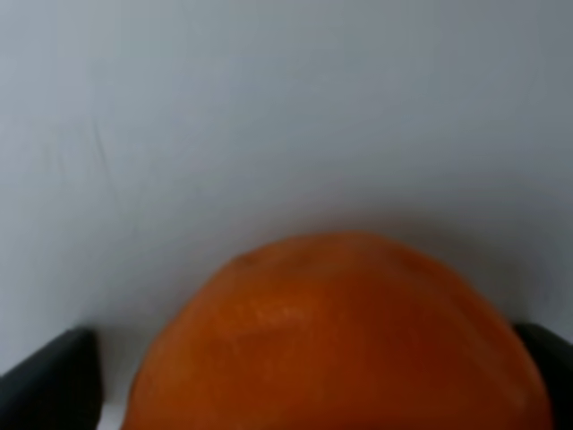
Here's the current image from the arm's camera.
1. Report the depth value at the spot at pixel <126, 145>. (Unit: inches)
4.7
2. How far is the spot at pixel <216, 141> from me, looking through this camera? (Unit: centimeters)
11.9
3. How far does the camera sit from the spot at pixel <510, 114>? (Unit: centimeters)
12.0
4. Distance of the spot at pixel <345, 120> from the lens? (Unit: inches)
4.7
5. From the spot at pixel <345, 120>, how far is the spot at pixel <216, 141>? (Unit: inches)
1.1
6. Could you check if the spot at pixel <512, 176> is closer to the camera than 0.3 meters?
yep
